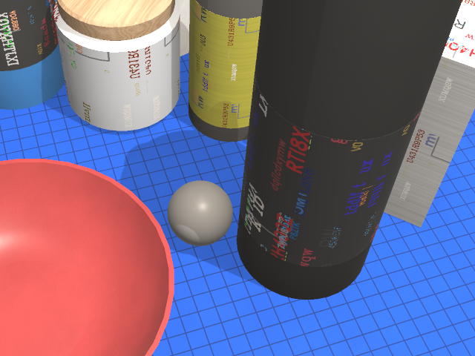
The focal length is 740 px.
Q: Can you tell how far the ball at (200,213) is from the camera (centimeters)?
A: approximately 46 centimetres
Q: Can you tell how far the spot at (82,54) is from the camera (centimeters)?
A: approximately 49 centimetres
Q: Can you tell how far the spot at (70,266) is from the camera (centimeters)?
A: approximately 47 centimetres
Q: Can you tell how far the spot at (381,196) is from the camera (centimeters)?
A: approximately 40 centimetres
